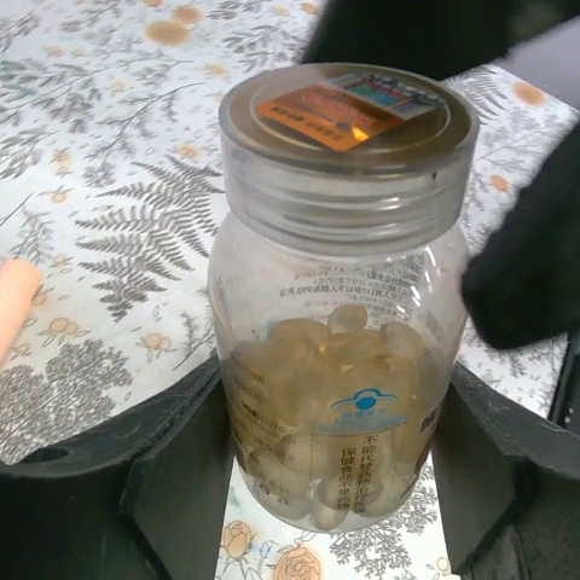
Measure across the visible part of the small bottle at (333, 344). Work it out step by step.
Actual size ≈ 9.5 cm
Opposite edges: (321, 530), (352, 65)
Size in pixels = √((352 - 321)² + (530 - 65)²) = 466 px
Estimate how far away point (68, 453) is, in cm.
7.3
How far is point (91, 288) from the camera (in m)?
0.353
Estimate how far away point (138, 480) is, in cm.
7.1
